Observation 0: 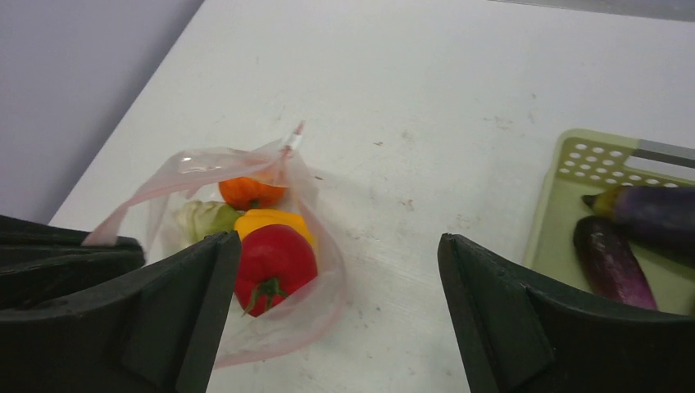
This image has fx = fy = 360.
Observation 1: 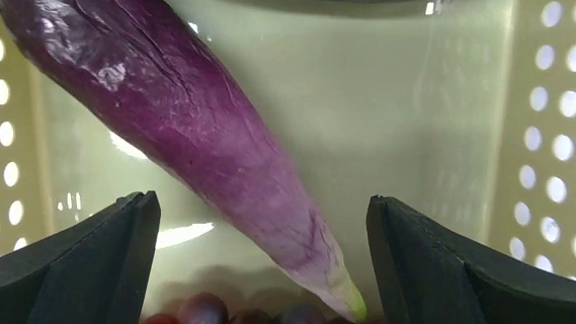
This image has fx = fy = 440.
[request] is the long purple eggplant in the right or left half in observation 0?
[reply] right
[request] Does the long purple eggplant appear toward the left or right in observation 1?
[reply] left
